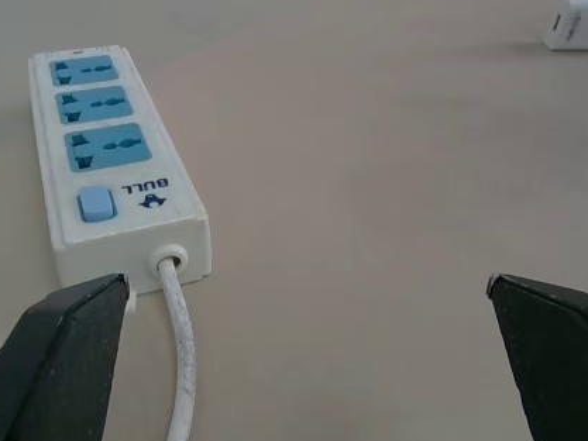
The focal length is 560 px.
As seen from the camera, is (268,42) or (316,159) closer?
(316,159)

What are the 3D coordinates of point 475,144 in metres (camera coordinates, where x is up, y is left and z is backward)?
(0.041, -0.098, -0.310)

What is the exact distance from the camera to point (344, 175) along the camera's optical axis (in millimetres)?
277

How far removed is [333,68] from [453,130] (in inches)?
3.79

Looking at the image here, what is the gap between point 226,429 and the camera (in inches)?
6.43

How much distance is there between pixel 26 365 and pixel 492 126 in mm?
310

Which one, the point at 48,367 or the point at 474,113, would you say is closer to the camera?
the point at 48,367

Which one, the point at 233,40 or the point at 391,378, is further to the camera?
the point at 233,40

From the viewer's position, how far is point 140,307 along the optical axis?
0.204 meters

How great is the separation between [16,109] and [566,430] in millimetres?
315

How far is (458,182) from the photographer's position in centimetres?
28.1

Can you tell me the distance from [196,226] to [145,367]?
0.052m

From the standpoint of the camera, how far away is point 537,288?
94mm

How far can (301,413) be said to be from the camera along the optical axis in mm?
170

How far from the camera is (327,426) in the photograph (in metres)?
0.167

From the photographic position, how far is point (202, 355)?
18.6 centimetres

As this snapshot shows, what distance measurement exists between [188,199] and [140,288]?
1.50 inches

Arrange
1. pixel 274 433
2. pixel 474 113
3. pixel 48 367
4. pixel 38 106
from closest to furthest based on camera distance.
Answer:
pixel 48 367
pixel 274 433
pixel 38 106
pixel 474 113

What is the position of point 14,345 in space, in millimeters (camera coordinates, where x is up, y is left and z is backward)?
(-16, 35, -67)

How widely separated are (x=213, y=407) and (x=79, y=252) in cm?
6.7

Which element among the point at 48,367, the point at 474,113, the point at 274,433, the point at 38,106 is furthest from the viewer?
the point at 474,113

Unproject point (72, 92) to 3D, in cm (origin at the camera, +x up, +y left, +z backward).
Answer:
(6.0, 10.4, -25.6)

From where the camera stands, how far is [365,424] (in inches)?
6.65
